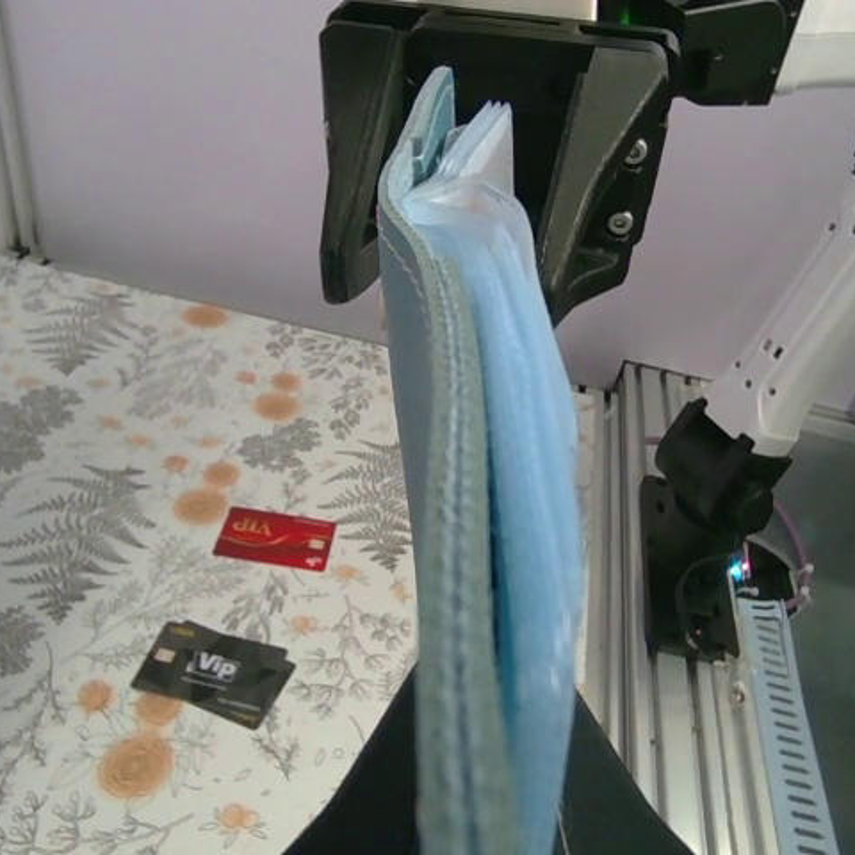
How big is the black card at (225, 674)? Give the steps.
True size: about 8.9 cm
Endpoints: (153, 648), (278, 693)
Size in the image = sqrt((278 - 153)^2 + (693 - 648)^2) = 133 px
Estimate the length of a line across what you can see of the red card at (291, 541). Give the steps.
True size: about 8.4 cm
Endpoints: (223, 530), (330, 548)
Size in the image = sqrt((330 - 223)^2 + (548 - 530)^2) = 109 px
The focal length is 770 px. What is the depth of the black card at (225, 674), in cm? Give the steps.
Distance from the camera = focal length * true size / size in the image = 770 * 8.9 / 133 = 51.5 cm
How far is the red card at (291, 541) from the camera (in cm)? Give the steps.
Distance from the camera = focal length * true size / size in the image = 770 * 8.4 / 109 = 59.3 cm
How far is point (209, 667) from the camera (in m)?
0.502
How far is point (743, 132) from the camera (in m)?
0.746
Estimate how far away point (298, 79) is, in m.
0.771
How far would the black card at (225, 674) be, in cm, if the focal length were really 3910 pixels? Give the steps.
Distance from the camera = focal length * true size / size in the image = 3910 * 8.9 / 133 = 261.6 cm
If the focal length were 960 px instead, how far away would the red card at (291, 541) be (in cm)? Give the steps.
Distance from the camera = focal length * true size / size in the image = 960 * 8.4 / 109 = 74.0 cm
